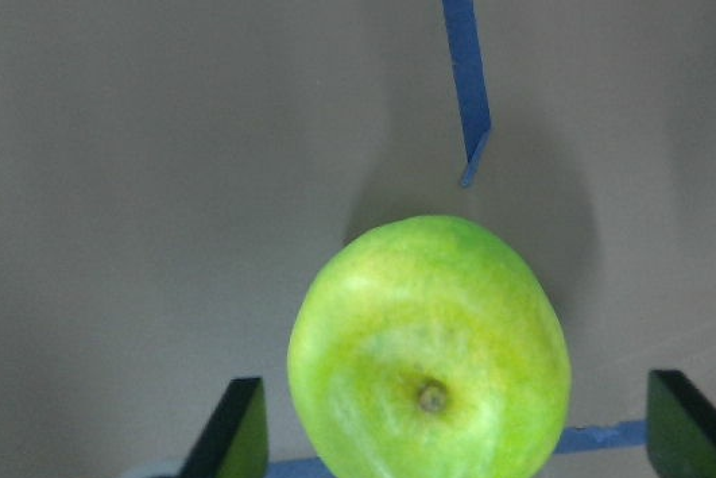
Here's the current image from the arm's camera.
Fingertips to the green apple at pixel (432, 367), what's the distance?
0.7 centimeters

